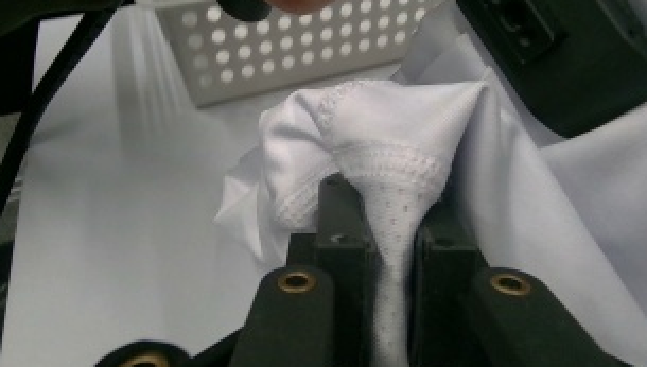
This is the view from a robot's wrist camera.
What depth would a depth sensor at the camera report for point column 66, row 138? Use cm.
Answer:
31.7
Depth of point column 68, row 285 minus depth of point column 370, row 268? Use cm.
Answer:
15.8
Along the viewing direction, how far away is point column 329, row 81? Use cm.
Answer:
35.4
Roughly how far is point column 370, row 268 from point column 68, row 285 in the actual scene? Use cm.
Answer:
21.3
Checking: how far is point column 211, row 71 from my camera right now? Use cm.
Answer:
31.6
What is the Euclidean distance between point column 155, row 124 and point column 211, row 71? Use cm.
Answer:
5.5
